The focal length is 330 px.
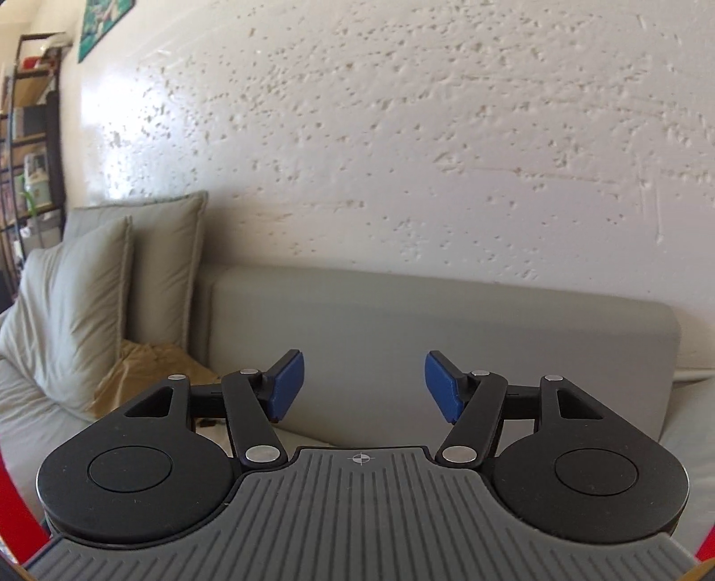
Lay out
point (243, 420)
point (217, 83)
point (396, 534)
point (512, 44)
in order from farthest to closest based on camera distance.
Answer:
1. point (217, 83)
2. point (512, 44)
3. point (243, 420)
4. point (396, 534)

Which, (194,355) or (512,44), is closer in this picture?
(512,44)

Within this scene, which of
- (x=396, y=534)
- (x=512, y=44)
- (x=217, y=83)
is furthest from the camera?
(x=217, y=83)

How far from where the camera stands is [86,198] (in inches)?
37.56

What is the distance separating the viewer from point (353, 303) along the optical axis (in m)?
0.520

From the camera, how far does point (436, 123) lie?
0.474 meters

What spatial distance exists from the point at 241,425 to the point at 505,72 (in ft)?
1.782

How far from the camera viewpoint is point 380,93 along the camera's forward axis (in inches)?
19.12

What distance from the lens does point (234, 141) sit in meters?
0.615

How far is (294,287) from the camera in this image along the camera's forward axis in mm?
570

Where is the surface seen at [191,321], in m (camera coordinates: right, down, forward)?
(-0.368, 0.082, 0.635)

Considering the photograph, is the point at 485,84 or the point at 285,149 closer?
the point at 485,84

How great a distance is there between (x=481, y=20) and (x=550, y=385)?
547 mm

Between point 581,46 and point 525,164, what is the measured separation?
23.3 cm

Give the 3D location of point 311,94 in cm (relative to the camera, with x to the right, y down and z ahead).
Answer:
(-9.8, -33.8, 52.5)

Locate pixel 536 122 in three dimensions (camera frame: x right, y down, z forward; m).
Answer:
(0.257, -0.242, 0.416)

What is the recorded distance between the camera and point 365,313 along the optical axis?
510 millimetres

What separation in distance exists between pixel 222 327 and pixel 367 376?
0.318 metres

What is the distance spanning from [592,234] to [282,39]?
652mm

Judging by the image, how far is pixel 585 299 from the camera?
429 millimetres

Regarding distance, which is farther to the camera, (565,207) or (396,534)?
(565,207)

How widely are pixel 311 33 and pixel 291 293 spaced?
48.2 cm

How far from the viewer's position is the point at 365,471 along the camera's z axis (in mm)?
52
